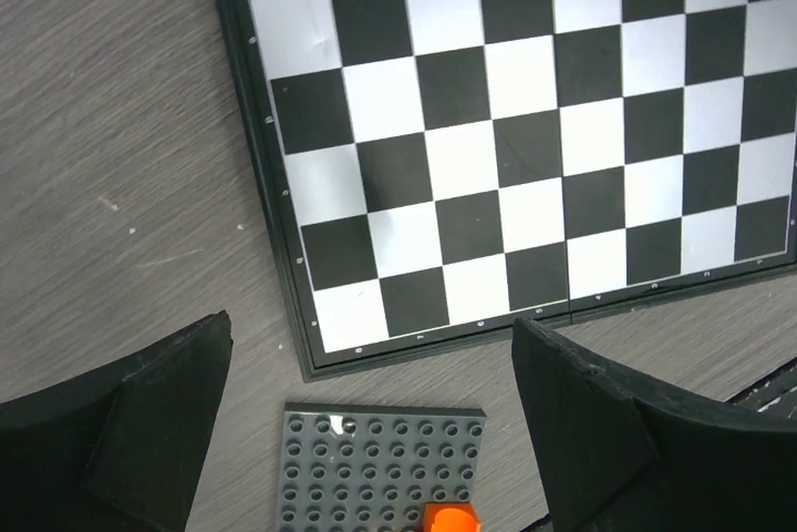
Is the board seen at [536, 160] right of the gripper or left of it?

From what I can see, right.

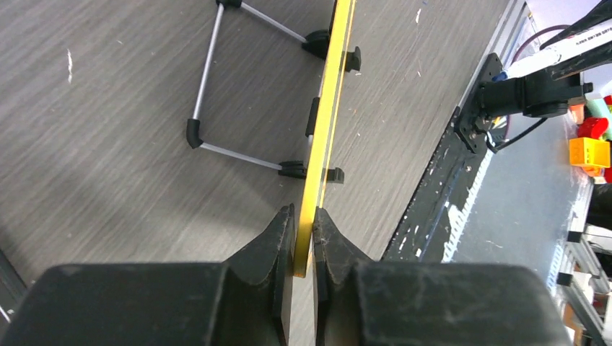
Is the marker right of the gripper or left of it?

From what I can see, right.

